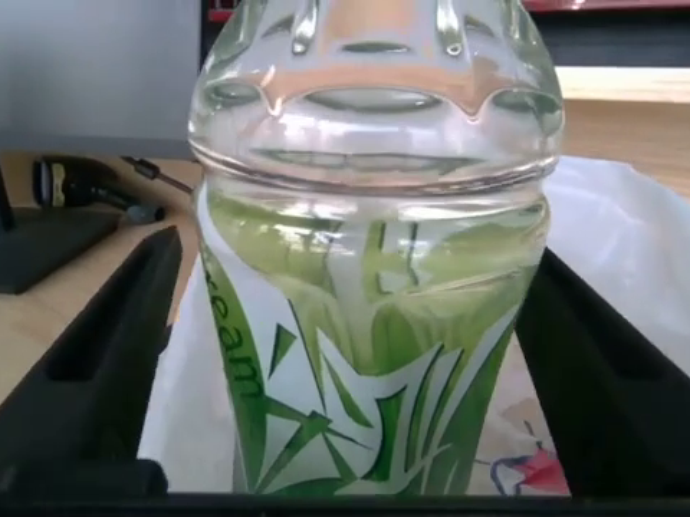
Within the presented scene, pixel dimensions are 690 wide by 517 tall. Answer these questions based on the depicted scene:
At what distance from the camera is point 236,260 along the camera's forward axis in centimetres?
7.3

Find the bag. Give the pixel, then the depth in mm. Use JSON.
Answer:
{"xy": [651, 246], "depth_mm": 210}

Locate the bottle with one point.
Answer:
(378, 171)

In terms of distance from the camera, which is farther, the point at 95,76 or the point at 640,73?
the point at 95,76

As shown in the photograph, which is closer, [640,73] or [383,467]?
[383,467]

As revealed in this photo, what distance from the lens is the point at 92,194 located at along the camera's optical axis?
54.7 centimetres

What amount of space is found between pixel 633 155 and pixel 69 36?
0.46 meters

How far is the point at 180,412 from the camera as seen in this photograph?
139mm

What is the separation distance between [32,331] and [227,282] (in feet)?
1.05

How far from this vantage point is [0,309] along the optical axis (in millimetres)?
340

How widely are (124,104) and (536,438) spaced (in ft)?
1.21

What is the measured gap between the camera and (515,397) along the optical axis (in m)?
0.26

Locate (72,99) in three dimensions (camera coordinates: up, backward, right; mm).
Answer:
(132, -367, -226)

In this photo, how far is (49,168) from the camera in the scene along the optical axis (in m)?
0.53

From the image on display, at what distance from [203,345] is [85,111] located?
306 millimetres

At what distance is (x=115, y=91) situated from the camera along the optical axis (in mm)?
363

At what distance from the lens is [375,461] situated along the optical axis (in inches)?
3.50

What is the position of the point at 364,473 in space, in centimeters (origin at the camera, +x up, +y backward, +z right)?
(-4.1, -9.0, 0.3)

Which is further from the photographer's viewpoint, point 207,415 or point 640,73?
point 640,73
